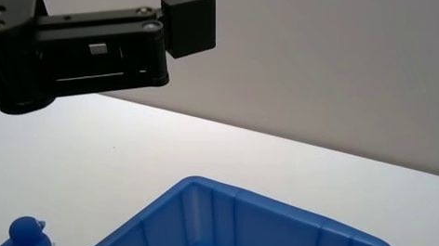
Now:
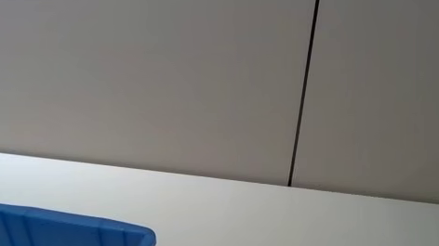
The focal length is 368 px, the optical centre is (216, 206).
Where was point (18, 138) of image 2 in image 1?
[211, 103]
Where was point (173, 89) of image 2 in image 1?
[405, 59]
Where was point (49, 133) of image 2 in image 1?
[244, 100]
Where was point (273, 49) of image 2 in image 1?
out of view
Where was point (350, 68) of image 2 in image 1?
out of view
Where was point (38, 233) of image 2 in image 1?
[245, 218]
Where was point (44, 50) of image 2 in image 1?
[257, 9]
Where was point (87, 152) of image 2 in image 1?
[280, 125]
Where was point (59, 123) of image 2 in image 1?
[257, 90]
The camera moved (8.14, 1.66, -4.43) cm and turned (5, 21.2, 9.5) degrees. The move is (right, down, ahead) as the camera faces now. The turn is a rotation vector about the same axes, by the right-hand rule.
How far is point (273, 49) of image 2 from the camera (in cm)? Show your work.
Same point in image 1: out of view, so can't triangulate
Depth by eye ≈ 45.0 cm
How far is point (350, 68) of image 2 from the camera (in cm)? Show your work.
Same point in image 1: out of view, so can't triangulate
Depth by eye ≈ 44.4 cm
